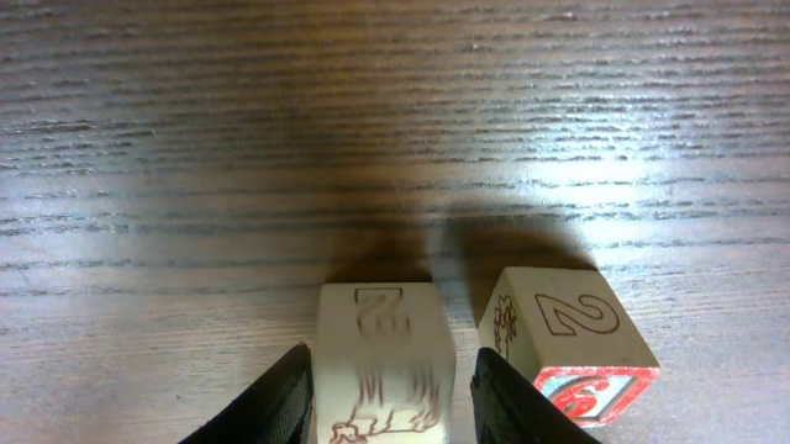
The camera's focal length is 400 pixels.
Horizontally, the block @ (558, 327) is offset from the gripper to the right.
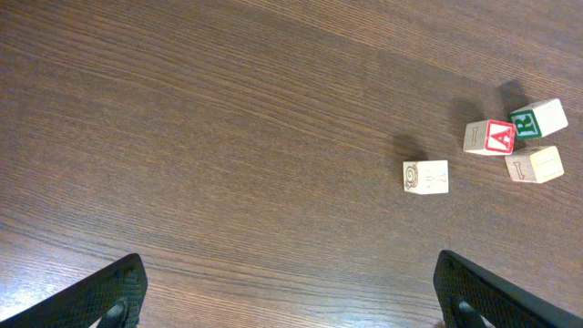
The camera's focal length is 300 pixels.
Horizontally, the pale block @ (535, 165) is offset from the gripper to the right.
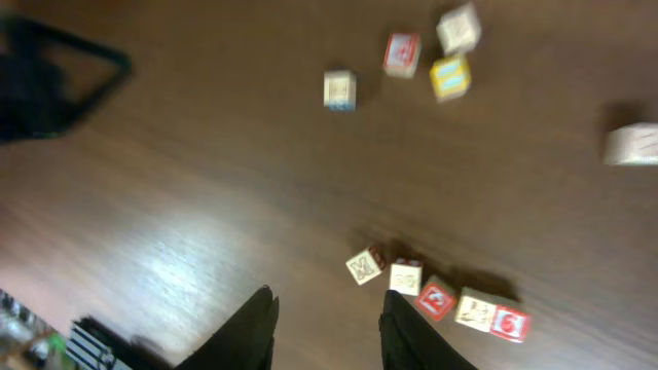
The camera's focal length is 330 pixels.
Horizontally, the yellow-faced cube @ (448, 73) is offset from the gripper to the right.
